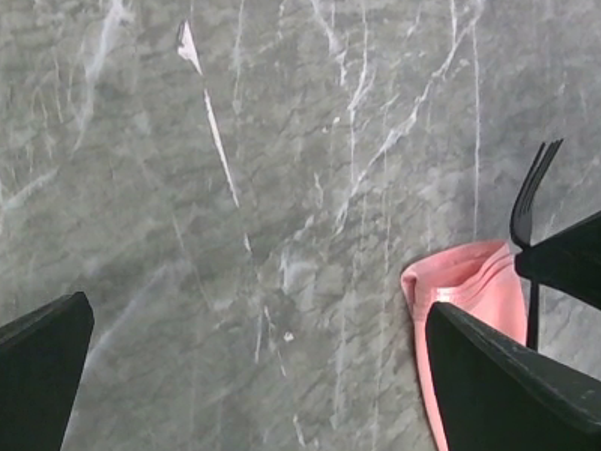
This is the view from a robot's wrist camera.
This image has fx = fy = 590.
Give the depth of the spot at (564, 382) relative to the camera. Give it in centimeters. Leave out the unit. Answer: 9.3
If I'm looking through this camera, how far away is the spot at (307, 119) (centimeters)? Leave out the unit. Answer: 34.1
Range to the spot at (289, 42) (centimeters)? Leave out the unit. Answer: 34.0
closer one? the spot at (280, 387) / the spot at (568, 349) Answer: spot at (280, 387)
